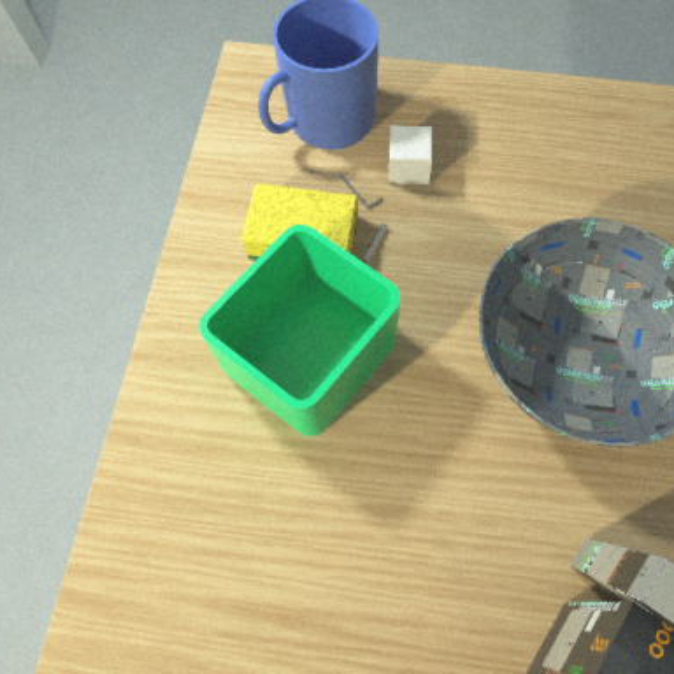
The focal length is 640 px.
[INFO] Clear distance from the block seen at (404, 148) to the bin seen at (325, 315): 12.7 cm
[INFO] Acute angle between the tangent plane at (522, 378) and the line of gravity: 50°
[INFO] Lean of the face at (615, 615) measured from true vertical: 0°
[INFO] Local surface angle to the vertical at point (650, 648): 90°
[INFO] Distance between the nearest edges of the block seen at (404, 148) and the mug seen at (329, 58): 3.1 cm
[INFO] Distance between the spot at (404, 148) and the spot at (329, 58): 14.6 cm
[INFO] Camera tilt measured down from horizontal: 67°
